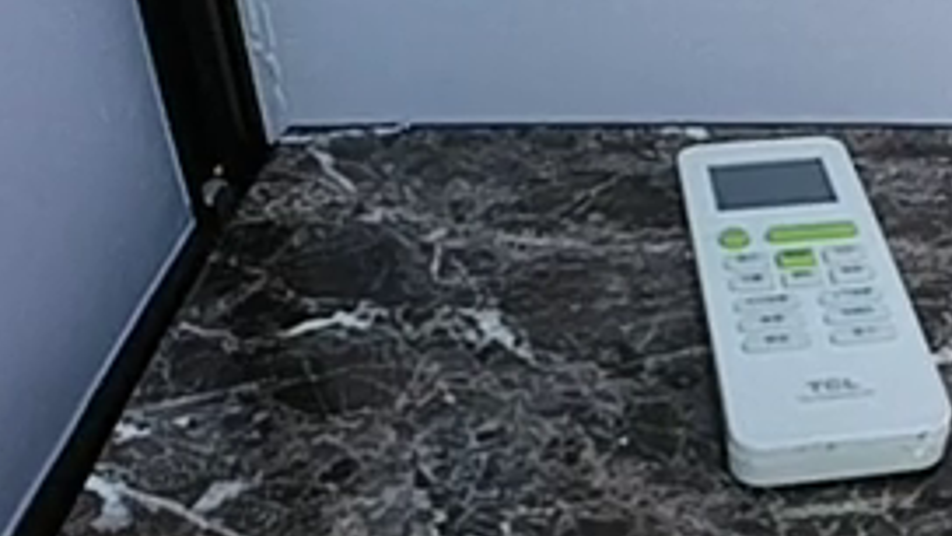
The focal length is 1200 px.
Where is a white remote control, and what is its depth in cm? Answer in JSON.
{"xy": [827, 376], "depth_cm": 29.4}
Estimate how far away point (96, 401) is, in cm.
34.3
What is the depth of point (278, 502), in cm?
29.1
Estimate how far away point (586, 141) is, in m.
0.430
